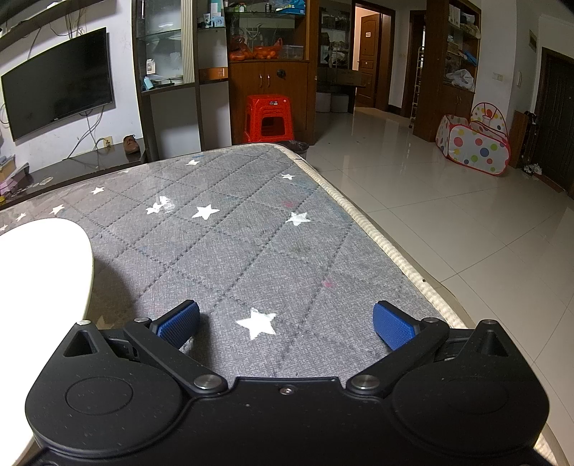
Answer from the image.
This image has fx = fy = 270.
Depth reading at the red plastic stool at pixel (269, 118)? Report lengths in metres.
That's 1.70 metres.
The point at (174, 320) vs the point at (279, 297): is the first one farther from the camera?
no
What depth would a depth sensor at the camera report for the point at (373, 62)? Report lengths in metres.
Approximately 3.87 metres.
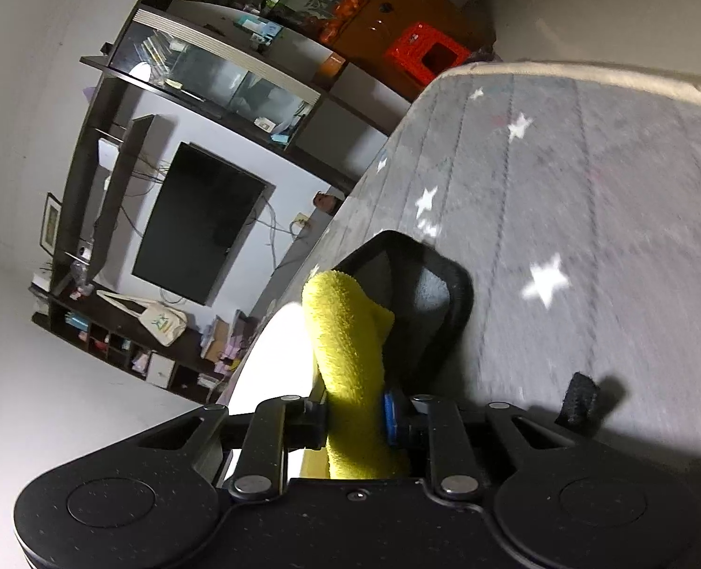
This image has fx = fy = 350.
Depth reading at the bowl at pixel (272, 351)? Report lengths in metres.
That's 0.25 metres.
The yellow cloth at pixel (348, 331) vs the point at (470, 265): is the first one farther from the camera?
no
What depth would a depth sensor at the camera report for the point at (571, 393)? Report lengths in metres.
Approximately 0.09 metres.
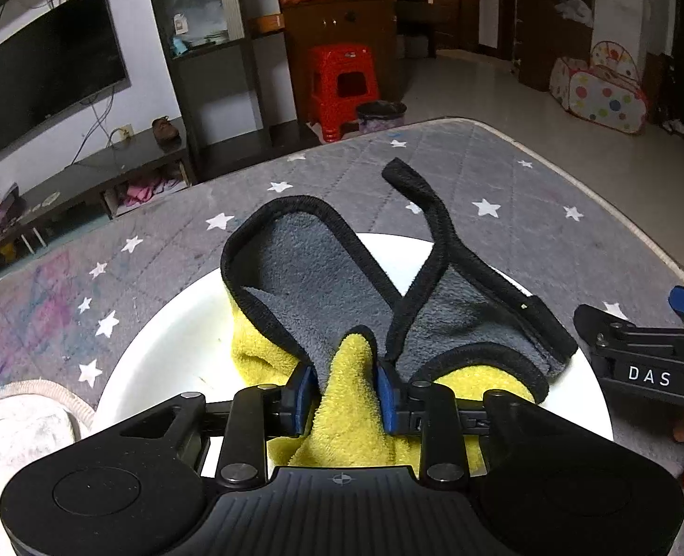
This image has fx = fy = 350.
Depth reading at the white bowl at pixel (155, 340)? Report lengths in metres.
That's 0.15 metres.
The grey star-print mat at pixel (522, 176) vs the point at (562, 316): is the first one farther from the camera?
yes
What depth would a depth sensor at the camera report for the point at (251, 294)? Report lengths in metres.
Approximately 0.15 metres.
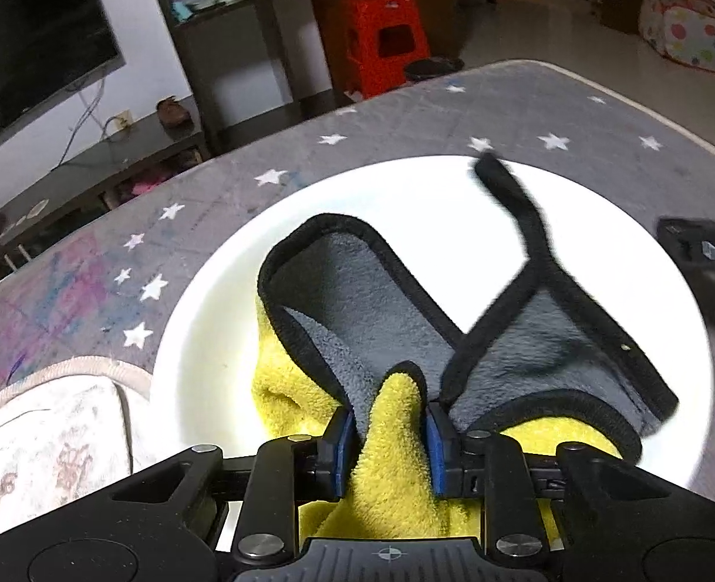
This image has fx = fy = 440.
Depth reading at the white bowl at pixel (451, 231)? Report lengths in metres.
That's 0.22 metres.
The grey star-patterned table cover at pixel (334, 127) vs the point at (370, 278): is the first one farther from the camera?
yes
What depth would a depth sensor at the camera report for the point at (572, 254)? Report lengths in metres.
Approximately 0.18 metres.
